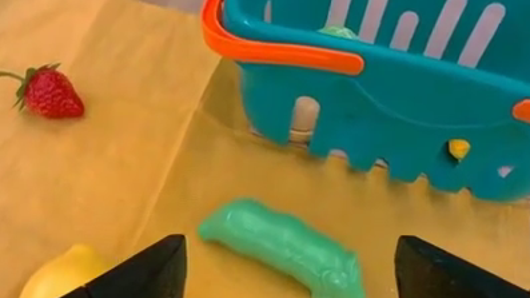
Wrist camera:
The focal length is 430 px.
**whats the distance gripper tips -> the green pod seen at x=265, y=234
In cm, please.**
10.8 cm

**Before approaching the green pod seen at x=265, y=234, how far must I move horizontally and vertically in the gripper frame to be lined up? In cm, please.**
Left by 0.3 cm; down by 4.4 cm

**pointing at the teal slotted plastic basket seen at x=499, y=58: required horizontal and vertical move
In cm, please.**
Right by 17.0 cm; up by 3.3 cm

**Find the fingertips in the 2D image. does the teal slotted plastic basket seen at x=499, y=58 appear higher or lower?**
Higher

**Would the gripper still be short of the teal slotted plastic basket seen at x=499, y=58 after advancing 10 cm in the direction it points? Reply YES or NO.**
YES

